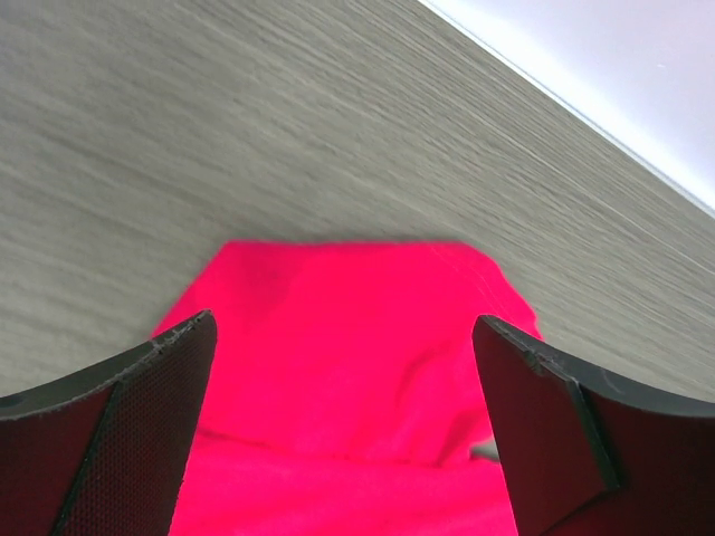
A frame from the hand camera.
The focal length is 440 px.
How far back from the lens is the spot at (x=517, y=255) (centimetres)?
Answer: approximately 28.3 cm
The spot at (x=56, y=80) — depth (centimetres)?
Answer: approximately 19.5 cm
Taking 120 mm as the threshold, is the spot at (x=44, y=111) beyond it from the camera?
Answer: yep
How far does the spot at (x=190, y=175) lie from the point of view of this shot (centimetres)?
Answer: approximately 21.5 cm
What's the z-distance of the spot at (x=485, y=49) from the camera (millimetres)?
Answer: approximately 273 mm
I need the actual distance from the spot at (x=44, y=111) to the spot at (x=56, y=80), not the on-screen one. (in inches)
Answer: approximately 0.6 in
